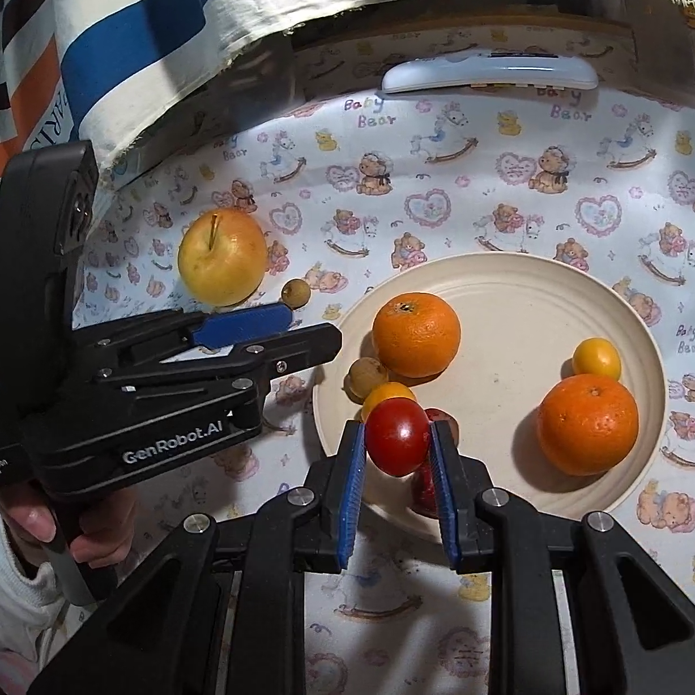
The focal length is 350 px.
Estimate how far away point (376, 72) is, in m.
0.251
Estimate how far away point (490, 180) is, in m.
0.224
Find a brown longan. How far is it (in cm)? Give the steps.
Location: (366, 376)
Endpoints: (350, 389), (380, 363)
Span in the image = sqrt((380 - 350)^2 + (389 - 363)^2) = 40 px
Actual span: about 2.2 cm
Distance from the camera = focal length * actual span / span in the image = 350 * 2.2 / 40 = 19.3 cm
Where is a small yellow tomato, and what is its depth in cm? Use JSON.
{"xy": [597, 358], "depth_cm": 16.1}
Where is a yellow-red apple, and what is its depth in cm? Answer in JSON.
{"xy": [223, 256], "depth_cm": 25.4}
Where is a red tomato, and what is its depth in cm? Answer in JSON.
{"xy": [397, 436], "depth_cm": 11.0}
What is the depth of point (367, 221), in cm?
27.5
